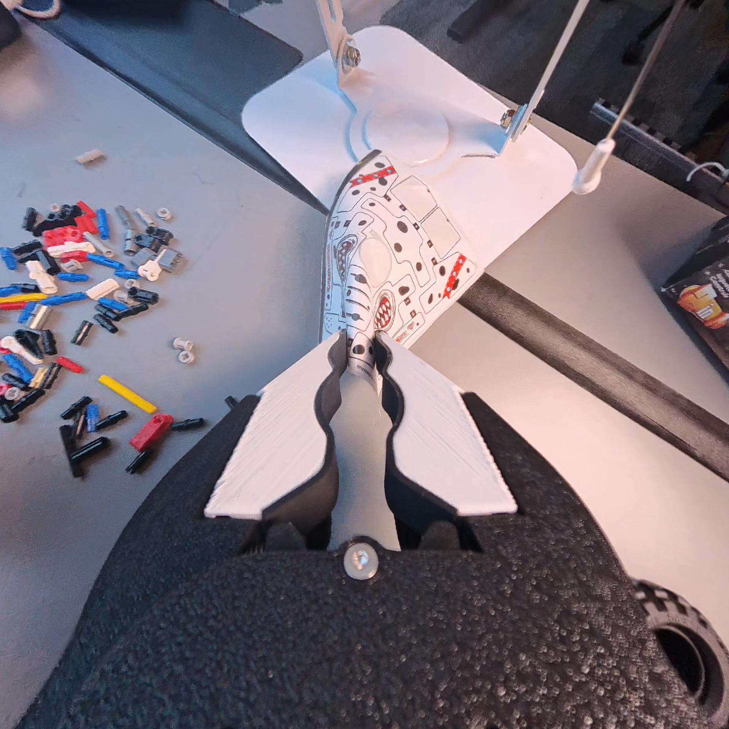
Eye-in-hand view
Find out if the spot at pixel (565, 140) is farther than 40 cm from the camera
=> No.
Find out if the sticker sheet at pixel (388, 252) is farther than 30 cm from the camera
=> No.
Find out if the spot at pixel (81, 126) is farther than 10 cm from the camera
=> Yes.
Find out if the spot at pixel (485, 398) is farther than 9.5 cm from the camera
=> Yes.
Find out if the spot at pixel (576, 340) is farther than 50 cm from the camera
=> No.
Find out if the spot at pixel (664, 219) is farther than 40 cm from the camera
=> No.
